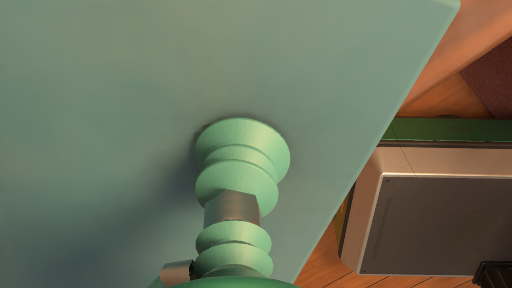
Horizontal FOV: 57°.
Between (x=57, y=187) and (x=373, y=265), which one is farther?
(x=373, y=265)

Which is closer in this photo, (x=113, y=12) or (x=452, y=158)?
(x=113, y=12)

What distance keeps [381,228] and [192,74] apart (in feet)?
4.102

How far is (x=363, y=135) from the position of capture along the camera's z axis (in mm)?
115

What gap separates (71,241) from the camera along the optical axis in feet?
0.503

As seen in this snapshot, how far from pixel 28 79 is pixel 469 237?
1.385 m

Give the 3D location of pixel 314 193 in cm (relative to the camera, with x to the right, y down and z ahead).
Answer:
(1.6, 1.4, 12.9)

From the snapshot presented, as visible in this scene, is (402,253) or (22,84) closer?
(22,84)

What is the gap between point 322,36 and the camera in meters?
0.100

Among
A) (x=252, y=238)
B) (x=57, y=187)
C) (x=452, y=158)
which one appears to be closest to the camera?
(x=252, y=238)

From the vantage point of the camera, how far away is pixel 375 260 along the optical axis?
1.365 meters

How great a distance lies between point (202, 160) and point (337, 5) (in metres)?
0.050

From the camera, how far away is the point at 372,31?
9.9 cm

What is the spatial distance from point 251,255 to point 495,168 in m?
1.245

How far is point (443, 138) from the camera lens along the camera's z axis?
4.009ft

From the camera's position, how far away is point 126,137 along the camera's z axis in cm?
12.4

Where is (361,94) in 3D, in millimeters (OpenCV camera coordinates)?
(24, -11, 108)

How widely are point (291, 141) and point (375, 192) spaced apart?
113.4cm

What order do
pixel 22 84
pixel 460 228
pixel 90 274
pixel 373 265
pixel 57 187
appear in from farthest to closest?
pixel 373 265, pixel 460 228, pixel 90 274, pixel 57 187, pixel 22 84

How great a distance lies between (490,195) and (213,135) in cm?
126.3

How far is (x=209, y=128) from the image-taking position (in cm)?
11.5

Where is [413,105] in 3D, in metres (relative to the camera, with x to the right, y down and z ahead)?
(0.451, -0.110, 1.339)

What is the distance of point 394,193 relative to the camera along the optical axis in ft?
3.952
